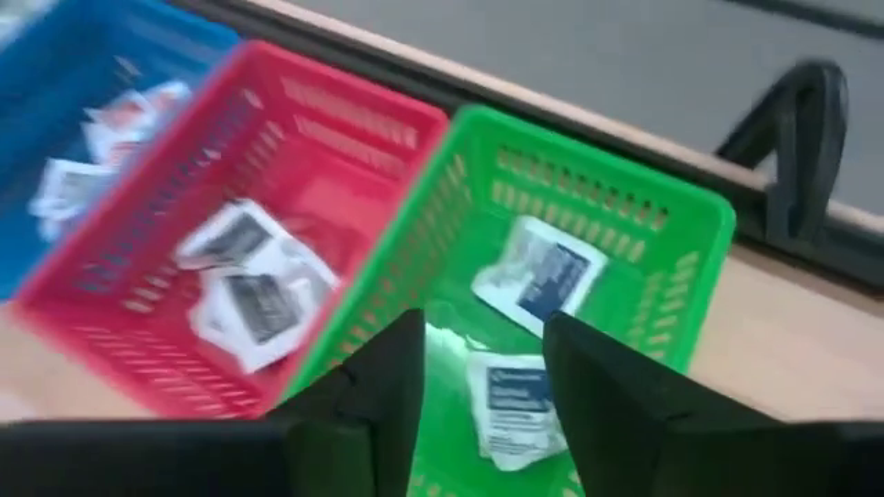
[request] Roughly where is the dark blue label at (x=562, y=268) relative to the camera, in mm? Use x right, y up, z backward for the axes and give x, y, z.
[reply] (57, -9, -213)
